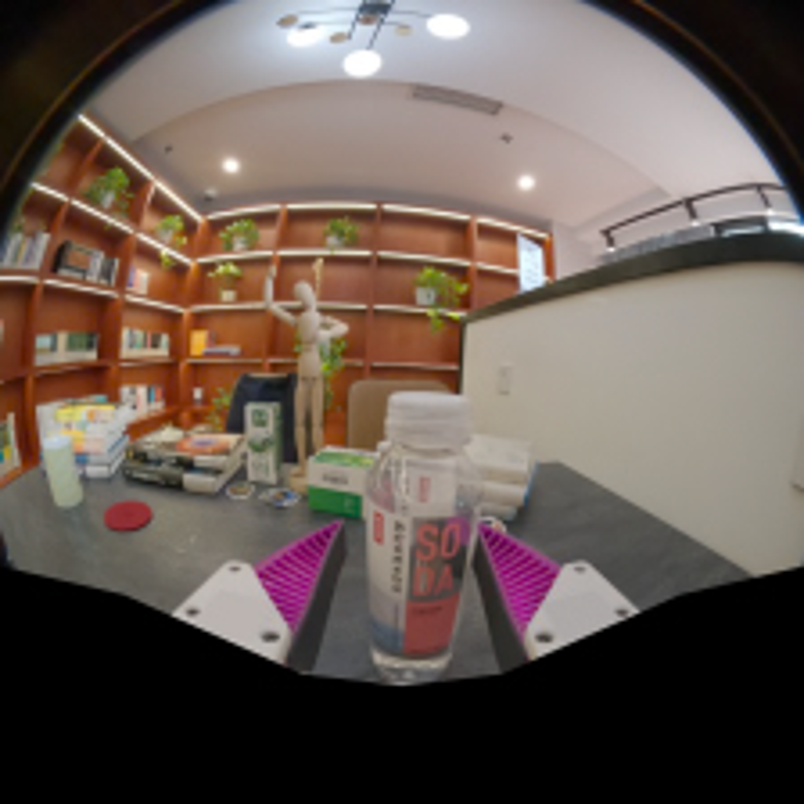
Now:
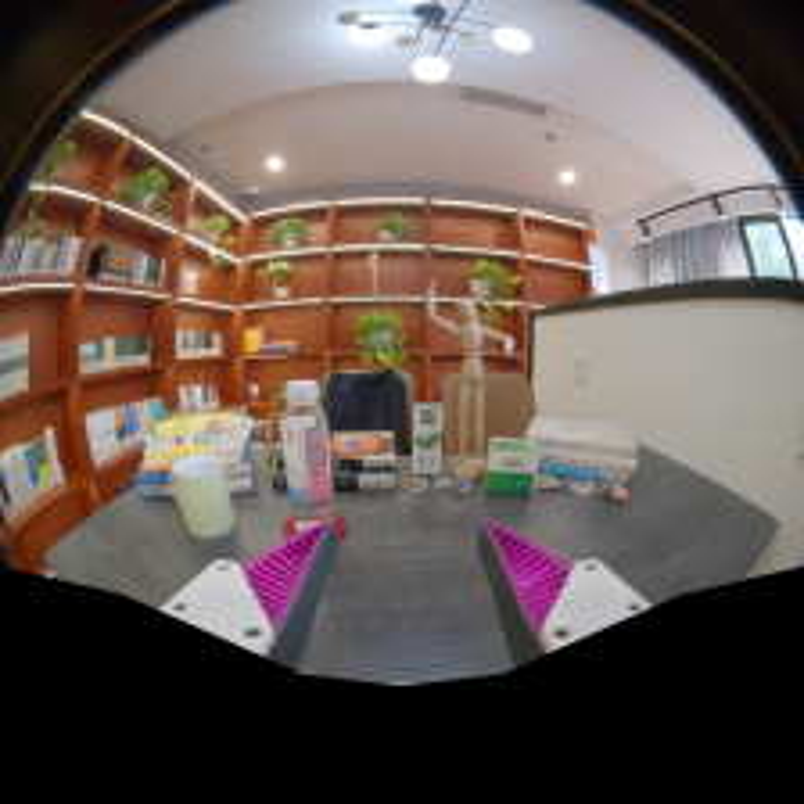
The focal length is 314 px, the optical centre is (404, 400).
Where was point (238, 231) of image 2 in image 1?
[193, 232]
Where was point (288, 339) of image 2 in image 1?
[232, 343]
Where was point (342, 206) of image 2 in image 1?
[294, 210]
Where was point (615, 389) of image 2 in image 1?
[537, 399]
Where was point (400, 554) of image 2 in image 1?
[168, 555]
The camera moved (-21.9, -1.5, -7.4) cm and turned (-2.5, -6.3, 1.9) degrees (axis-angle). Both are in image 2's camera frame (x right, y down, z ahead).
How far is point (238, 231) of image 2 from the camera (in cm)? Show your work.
Match in image 1: (193, 232)
Lens distortion: too large to triangulate
Depth ~ 224.1 cm
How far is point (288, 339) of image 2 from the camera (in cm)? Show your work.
Match in image 1: (232, 343)
Lens distortion: too large to triangulate
Depth ~ 256.9 cm
